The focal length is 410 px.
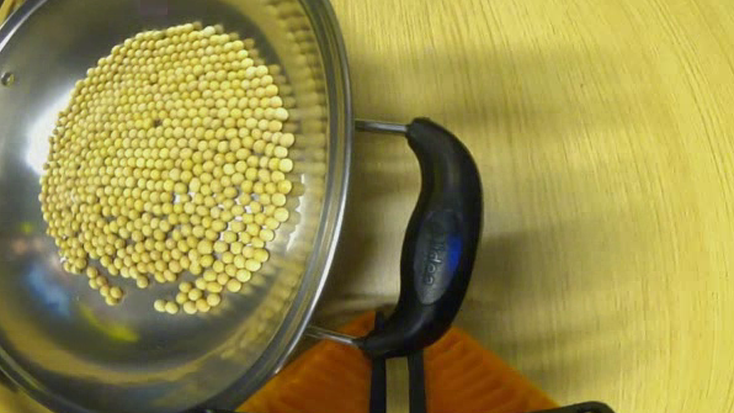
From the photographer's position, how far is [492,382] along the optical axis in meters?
0.096

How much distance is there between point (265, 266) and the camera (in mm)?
165

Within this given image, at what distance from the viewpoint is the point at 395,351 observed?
4.33 inches

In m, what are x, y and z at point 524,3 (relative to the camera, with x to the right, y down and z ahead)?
(0.084, -0.121, 0.172)

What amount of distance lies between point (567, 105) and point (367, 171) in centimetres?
9.9

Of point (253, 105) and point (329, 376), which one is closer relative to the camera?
point (329, 376)

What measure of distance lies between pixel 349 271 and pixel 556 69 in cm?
14.3

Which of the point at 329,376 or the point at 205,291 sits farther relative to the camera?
the point at 205,291

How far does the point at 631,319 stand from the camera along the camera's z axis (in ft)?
0.459

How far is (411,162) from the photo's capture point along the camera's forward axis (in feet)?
0.544

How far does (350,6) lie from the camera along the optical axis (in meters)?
0.186

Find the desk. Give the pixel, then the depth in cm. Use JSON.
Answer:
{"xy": [581, 69], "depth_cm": 16.1}

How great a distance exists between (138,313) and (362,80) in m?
0.173

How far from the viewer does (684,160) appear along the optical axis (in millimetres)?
147

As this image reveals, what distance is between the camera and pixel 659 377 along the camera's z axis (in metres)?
0.132

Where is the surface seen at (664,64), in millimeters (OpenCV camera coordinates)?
(161, -80, 155)
